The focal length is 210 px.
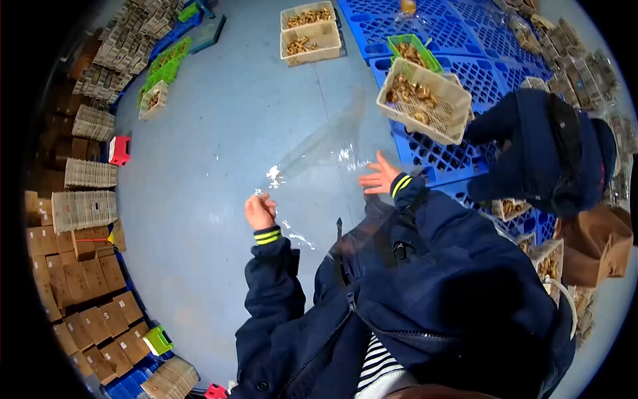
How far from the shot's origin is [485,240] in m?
0.301

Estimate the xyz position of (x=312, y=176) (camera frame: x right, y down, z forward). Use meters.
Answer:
(-0.147, -0.155, 1.398)

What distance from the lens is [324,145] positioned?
1.377 metres

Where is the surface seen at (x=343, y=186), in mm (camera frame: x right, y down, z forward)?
(62, -88, 1335)

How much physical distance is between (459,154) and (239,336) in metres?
1.469

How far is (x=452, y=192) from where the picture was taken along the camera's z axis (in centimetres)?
117.2

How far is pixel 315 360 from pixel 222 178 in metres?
1.575

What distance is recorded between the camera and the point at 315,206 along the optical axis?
137.4cm

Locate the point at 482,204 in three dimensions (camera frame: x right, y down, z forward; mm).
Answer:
(1057, 32, 1180)

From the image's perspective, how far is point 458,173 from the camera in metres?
1.155

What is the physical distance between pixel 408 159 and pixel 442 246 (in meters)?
0.931

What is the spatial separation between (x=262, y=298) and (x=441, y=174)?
1242mm

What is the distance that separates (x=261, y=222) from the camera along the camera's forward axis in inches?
17.01

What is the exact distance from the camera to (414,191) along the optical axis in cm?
46.3

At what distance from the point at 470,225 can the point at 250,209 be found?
0.479 meters

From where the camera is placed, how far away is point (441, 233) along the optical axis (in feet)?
1.302

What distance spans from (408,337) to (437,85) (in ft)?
3.795

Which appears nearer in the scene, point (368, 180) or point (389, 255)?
point (389, 255)

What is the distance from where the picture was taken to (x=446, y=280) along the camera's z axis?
19.5cm
